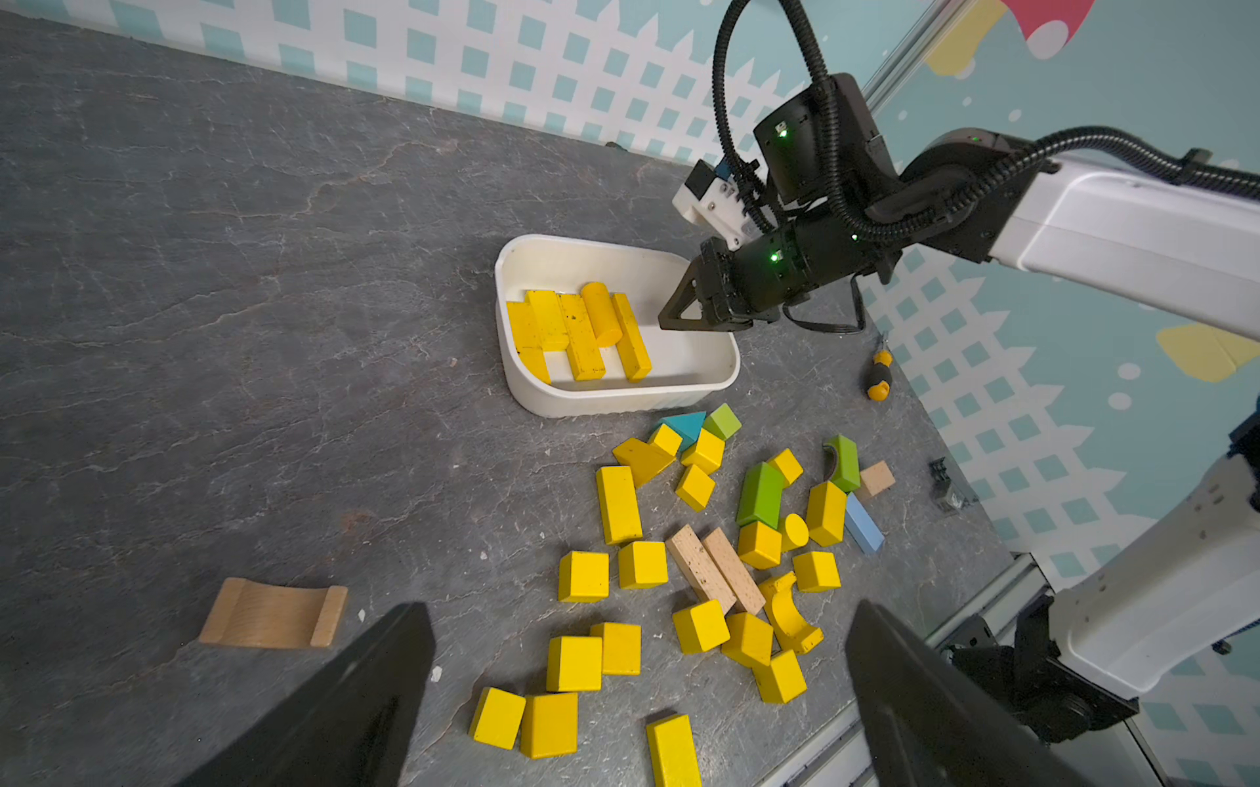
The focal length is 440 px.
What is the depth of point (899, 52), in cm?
73.9
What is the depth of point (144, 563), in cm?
24.7
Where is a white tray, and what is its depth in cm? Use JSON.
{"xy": [540, 260], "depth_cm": 42.0}
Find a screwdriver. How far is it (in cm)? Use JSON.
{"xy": [877, 383], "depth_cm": 65.2}
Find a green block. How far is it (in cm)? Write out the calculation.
Position in the image: (763, 479)
Endpoints: (757, 520), (766, 463)
Apparent size = √((766 - 757)² + (520 - 463)²) = 58 px
Actual size ≈ 5.8 cm
Depth = focal length · actual size / apparent size = 440 · 5.8 / 58 = 44.0 cm
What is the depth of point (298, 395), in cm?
32.1
